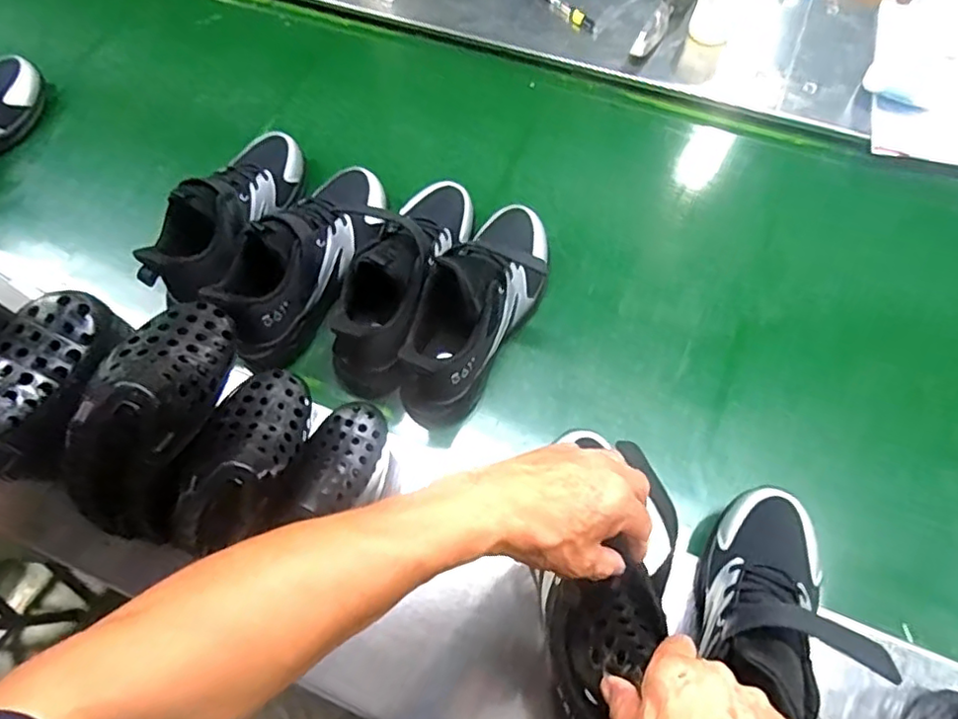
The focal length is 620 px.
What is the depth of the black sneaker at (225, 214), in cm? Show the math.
Edge pixels: (290, 135), (147, 285)
Actual span across the view ≈ 23.2 cm
Span in pixels = sqrt((290 - 147)^2 + (285 - 135)^2) = 207 px
Depth = focal length * actual span / span in pixels = 620 * 23.2 / 207 = 69.5 cm
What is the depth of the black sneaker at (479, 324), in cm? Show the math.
Edge pixels: (530, 208), (407, 412)
Actual span across the view ≈ 25.1 cm
Span in pixels = sqrt((530 - 407)^2 + (412 - 208)^2) = 238 px
Depth = focal length * actual span / span in pixels = 620 * 25.1 / 238 = 65.4 cm
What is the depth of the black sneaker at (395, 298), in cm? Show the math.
Edge pixels: (451, 181), (349, 393)
Actual span across the view ≈ 25.8 cm
Span in pixels = sqrt((451 - 349)^2 + (393 - 181)^2) = 235 px
Depth = focal length * actual span / span in pixels = 620 * 25.8 / 235 = 68.1 cm
